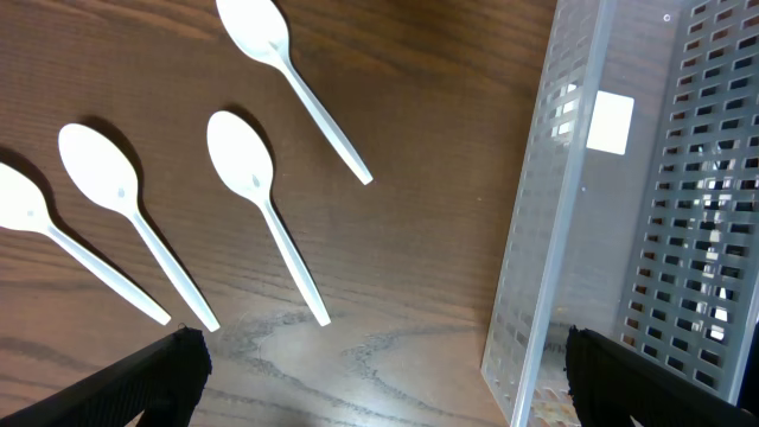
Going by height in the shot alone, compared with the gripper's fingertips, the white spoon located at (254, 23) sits higher.
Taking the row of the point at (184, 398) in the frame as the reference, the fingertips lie above it.
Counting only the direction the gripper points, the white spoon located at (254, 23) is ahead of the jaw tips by 0.223 m.
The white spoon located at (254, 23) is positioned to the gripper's left.
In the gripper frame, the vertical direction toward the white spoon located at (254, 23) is up.
